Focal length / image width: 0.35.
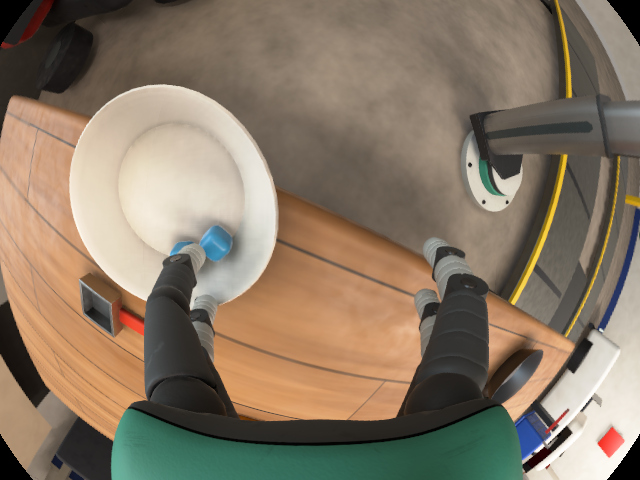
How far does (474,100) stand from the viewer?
0.852 meters

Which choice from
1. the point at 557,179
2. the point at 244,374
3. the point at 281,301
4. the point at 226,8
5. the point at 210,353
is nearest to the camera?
the point at 210,353

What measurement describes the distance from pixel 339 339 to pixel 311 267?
79mm

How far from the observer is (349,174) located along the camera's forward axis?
91.8cm

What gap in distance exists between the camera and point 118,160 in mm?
105

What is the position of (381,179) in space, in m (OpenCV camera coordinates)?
(0.268, -0.264, 0.934)

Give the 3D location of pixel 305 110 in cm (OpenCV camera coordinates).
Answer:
(-6.0, -53.9, 83.2)

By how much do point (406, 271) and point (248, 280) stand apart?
0.130 m

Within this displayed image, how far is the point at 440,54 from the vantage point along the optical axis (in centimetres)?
77.6

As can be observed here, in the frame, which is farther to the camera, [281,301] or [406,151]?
[406,151]

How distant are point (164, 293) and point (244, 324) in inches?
5.09

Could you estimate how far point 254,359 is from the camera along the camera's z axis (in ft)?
0.647

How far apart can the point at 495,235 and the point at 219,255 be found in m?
1.450

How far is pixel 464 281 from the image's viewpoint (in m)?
0.073

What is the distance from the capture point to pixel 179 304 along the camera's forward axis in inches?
2.79

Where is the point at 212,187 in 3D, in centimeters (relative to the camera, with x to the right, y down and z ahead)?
(-7.2, -3.5, 13.7)

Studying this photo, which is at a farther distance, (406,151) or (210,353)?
(406,151)

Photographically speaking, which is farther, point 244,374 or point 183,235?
point 244,374

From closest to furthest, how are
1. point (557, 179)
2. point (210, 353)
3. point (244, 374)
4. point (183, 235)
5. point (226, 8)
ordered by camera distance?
point (210, 353)
point (183, 235)
point (244, 374)
point (226, 8)
point (557, 179)

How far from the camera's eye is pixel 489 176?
85.6 cm

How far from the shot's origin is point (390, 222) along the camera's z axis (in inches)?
38.89

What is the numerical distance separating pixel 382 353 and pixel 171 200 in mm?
236

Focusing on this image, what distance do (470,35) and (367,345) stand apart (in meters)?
1.676
